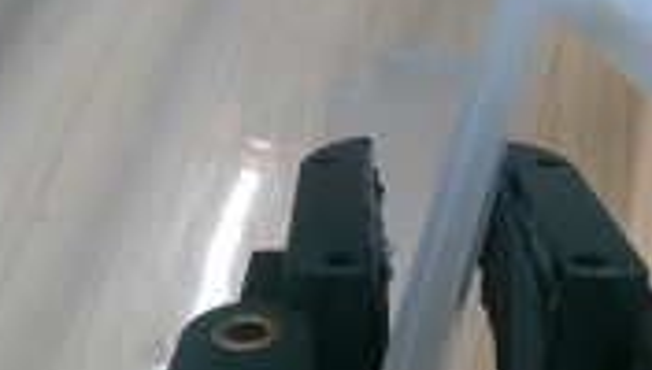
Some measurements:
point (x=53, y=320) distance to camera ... 197 millimeters.
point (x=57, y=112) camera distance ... 230 millimeters.
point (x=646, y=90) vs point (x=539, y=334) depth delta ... 38 millimeters.
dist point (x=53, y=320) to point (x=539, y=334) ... 147 millimeters.
